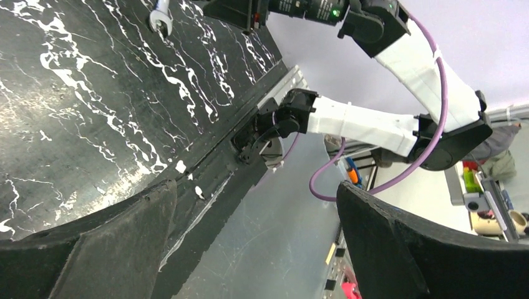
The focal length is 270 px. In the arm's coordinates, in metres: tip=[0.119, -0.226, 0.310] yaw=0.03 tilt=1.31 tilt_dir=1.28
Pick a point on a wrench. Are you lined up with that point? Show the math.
Wrench: pixel (160, 20)
Where the gripper would land if lowered vertically: (76, 208)
Gap right in the picture ≈ 0.072 m
Gap up in the picture ≈ 0.331 m
Picture right, in the arm's axes = (cos(yaw), sin(yaw)) = (cos(0.03), sin(0.03)) = (1.000, 0.030)
Picture up, in the arm's axes = (-sin(yaw), cos(yaw)) = (-0.030, 1.000)
Move = gap right · picture right + gap up · picture up = 0.072 · (1.000, 0.030) + 0.331 · (-0.030, 1.000) = (0.062, 0.333) m
New position = tip + move = (0.119, -0.226) + (0.062, 0.333) = (0.181, 0.107) m
Length of the move = √(0.062² + 0.333²) = 0.339 m
Lined up (within 0.02 m)? 0.339 ≥ 0.02, so no
